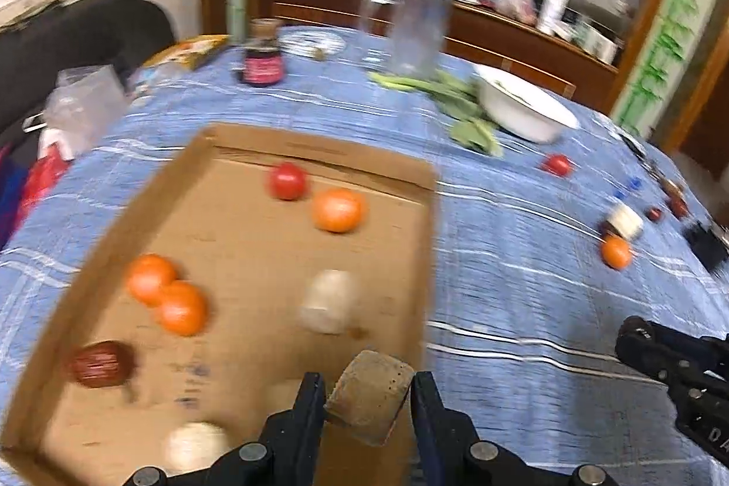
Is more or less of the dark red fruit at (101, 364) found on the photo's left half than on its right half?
more
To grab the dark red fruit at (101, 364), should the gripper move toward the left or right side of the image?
left
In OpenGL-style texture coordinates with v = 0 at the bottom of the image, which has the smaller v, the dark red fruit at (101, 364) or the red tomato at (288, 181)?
the dark red fruit
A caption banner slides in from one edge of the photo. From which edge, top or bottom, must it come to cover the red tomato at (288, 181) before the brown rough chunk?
top
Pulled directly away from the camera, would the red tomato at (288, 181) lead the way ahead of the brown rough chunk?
yes
